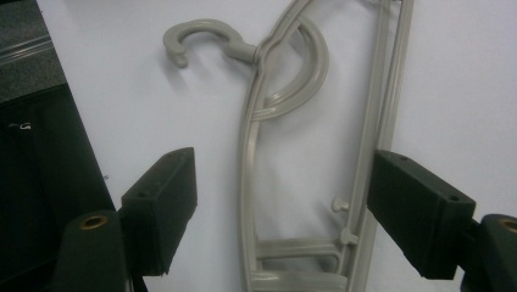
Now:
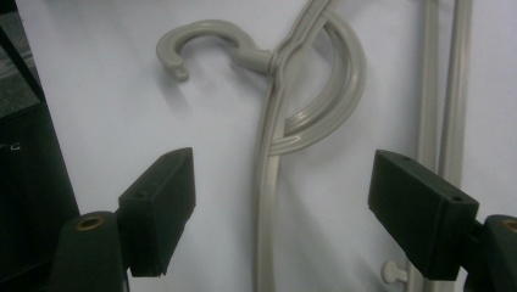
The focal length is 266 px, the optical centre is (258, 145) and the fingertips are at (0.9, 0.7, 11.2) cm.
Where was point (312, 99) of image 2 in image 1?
[287, 83]
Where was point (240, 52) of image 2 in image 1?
[231, 45]
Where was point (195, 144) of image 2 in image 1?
[192, 119]
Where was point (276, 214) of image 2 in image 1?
[255, 169]
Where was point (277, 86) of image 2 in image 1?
[259, 73]
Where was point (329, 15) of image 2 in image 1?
[303, 19]
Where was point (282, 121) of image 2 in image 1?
[261, 100]
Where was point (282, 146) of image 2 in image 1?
[261, 114]
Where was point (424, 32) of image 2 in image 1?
[377, 36]
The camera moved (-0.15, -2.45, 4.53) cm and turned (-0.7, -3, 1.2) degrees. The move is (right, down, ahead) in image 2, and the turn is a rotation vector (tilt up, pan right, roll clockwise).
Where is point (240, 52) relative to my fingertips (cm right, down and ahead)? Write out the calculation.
Match in image 1: (231, 45)
Lens distortion: small
Corrected for the turn = (231, 45) rotated by (0.7, 3, -1.2) degrees = (243, 42)
Shift in y = 42 - 52 = -10 px
Pixels from centre = 42 - 145 = -103 px
Depth = (focal length * move down - pixels from centre * move ahead) / shift = (266 * (-2.45) - (-103) * 4.53) / (-10) = (-651.7 - (-466.59)) / (-10) = -185.11 / (-10) = 18.5 cm
Right of the camera = (x - centre x) * depth / focal length = (240 - 258) * 18.5 / 266 = -1.3 cm
Down from the camera = (y - centre y) * depth / focal length = (52 - 145) * 18.5 / 266 = -6.5 cm
Offset = (right, down, depth) - fingertips = (-1.3, -6.5, 18.5) - (0.9, 0.7, 11.2) = (-2.2, -7.2, 7.3) cm
Between the fingers? no
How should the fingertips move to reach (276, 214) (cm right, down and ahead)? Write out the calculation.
Match in image 1: (255, 169)
Lens distortion: small
Corrected for the turn = (255, 169) rotated by (0.7, 3, -1.2) degrees = (269, 166)
Shift in y = 166 - 214 = -48 px
Pixels from centre = 166 - 145 = 21 px
Depth = (focal length * move down - pixels from centre * move ahead) / shift = (266 * (-2.45) - 21 * 4.53) / (-48) = (-651.7 - 95.13) / (-48) = -746.83 / (-48) = 15.6 cm
Right of the camera = (x - centre x) * depth / focal length = (276 - 258) * 15.6 / 266 = 1.1 cm
Down from the camera = (y - centre y) * depth / focal length = (214 - 145) * 15.6 / 266 = 4.0 cm
Offset = (right, down, depth) - fingertips = (1.1, 4.0, 15.6) - (0.9, 0.7, 11.2) = (0.2, 3.3, 4.4) cm
Between the fingers? no
